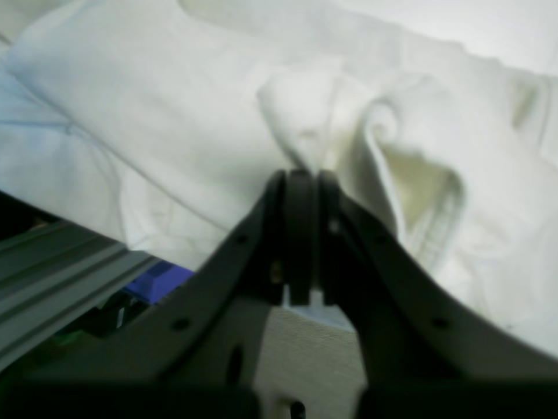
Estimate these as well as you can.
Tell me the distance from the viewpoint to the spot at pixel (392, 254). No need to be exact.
8 centimetres
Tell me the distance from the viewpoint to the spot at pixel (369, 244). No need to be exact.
8 centimetres
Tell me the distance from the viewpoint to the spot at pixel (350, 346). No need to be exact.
90 centimetres
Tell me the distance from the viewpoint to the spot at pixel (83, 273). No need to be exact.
26 centimetres
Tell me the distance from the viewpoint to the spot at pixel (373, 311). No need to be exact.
7 centimetres
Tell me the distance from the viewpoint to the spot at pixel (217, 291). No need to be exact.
7 centimetres
